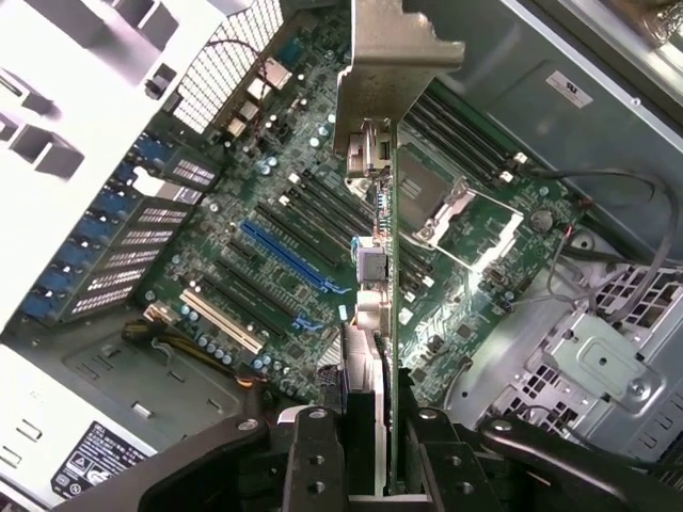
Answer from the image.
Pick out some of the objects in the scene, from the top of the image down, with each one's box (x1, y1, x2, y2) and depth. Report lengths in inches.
black cable: [205, 38, 268, 140]; 13.4 in
black RAM slot: [418, 91, 509, 165]; 14.9 in
black RAM slot: [286, 188, 358, 242]; 14.8 in
black RAM slot: [255, 204, 339, 268]; 14.6 in
blue PCIe slot: [240, 220, 350, 293]; 14.7 in
black RAM slot: [227, 240, 257, 262]; 14.8 in
black RAM slot: [215, 257, 296, 319]; 14.9 in
black RAM slot: [202, 276, 286, 338]; 15.1 in
beige PCI slot: [180, 289, 264, 354]; 14.7 in
black cable: [498, 405, 683, 473]; 13.7 in

